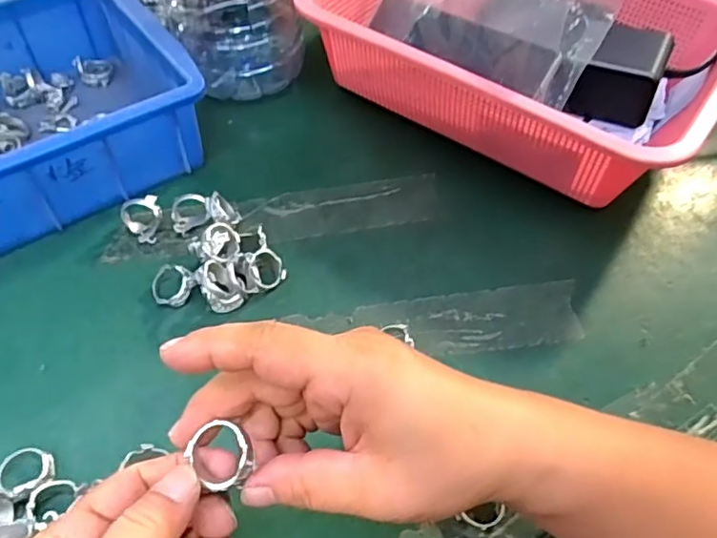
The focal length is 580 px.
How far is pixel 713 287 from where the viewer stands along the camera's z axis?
1.254ft

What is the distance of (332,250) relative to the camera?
385mm

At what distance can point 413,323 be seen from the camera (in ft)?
1.173

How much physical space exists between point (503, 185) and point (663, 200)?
0.117m

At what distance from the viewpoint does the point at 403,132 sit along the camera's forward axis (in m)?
0.470

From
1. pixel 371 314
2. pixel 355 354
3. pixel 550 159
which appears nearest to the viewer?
pixel 355 354

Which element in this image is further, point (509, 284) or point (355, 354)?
point (509, 284)

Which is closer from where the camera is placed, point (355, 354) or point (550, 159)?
point (355, 354)

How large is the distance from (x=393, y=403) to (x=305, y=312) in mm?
169

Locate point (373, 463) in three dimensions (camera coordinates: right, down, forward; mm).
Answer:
(5, 68, 204)

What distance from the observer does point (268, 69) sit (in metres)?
0.476

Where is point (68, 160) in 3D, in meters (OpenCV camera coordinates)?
(-0.179, -0.067, 0.359)

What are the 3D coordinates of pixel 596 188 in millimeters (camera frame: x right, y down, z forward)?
(160, -54, 391)

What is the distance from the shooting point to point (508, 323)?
36.0cm

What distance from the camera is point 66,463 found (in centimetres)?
30.0

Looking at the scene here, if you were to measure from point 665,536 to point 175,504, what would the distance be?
0.182 m

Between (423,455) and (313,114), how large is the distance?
13.38 inches

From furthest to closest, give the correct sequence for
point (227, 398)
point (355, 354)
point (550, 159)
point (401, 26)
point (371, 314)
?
1. point (401, 26)
2. point (550, 159)
3. point (371, 314)
4. point (227, 398)
5. point (355, 354)

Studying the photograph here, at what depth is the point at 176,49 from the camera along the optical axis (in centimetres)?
40.0

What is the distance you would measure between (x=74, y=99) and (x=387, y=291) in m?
0.295

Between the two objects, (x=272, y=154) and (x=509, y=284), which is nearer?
(x=509, y=284)

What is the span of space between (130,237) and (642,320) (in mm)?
334

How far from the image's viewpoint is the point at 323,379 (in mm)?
200
